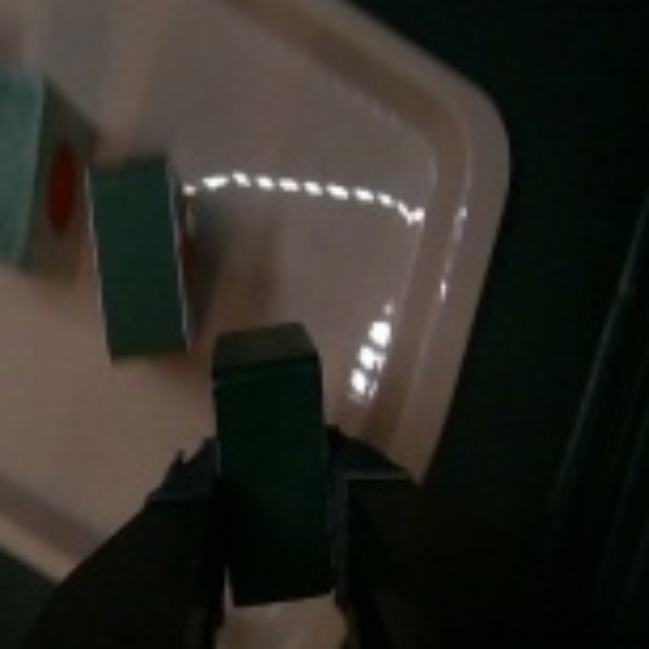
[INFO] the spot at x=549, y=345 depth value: 0.19 meters
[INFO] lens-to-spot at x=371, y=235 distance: 0.19 meters
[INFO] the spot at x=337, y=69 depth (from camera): 0.18 meters
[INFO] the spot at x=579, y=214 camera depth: 0.19 meters
